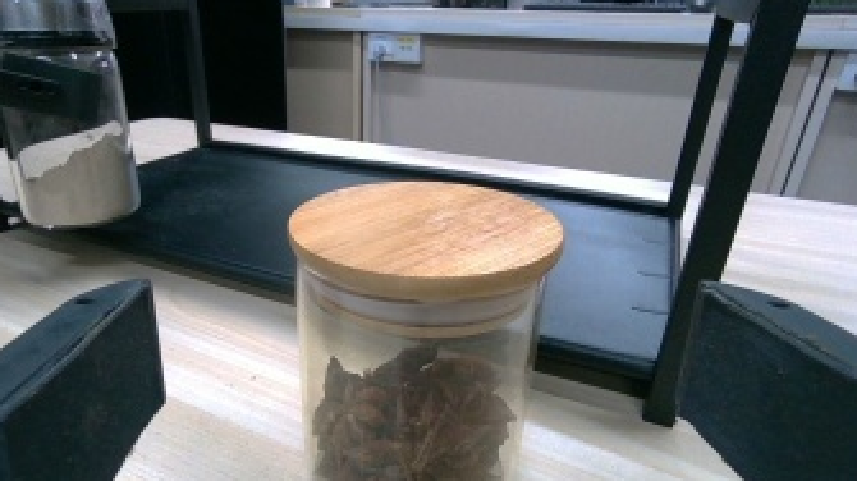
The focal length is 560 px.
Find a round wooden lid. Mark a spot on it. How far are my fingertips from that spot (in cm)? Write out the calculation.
Where the fingertips would meet: at (411, 293), depth ≈ 11.2 cm
Round wooden lid: at (408, 241), depth ≈ 12.5 cm
Ahead = object depth - fingertip depth = 12.5 - 11.2 = 1.3 cm
Right of the fingertips ≈ 0.0 cm
Down from the fingertips ≈ -1.1 cm
Distance = √(ahead² + right² + down²) = √(1.3² + 0.0² + (-1.1)²) = 1.7 cm
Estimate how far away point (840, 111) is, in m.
1.247
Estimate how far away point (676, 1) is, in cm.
168.9
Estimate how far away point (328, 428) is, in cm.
14.3
